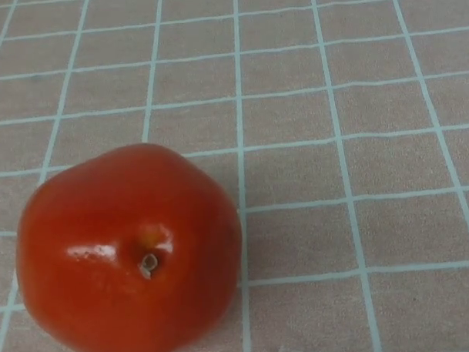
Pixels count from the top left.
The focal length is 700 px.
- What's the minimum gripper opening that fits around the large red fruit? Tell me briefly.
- 7.8 centimetres
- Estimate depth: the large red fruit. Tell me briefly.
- The large red fruit sits about 21.8 centimetres away.
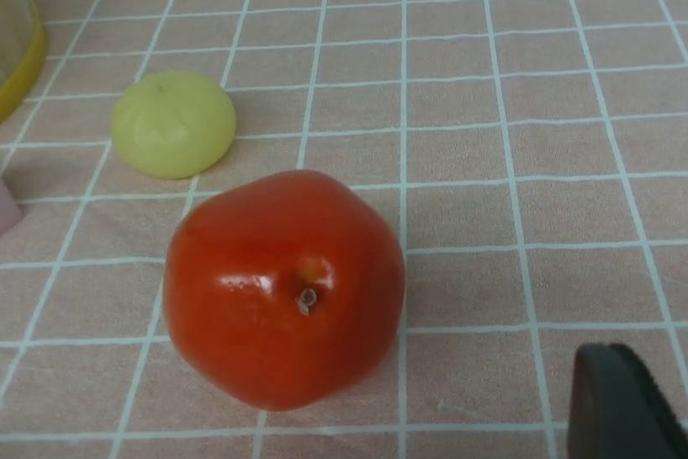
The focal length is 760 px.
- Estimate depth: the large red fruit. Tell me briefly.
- The large red fruit sits about 21.9 centimetres away.
